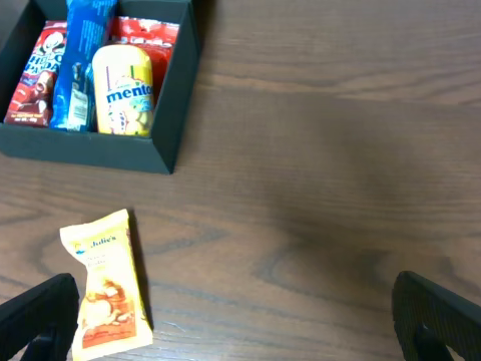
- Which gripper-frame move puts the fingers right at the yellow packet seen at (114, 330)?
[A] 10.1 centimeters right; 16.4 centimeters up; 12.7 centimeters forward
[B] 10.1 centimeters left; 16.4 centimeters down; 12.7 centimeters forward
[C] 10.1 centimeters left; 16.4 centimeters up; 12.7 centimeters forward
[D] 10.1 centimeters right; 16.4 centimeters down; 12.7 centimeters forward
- B
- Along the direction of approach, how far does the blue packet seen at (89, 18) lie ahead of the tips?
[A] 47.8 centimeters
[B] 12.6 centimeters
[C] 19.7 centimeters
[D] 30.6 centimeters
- D
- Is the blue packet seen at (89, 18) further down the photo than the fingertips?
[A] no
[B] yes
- A
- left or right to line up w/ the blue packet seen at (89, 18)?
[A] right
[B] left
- B
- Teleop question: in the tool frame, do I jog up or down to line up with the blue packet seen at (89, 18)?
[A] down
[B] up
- B
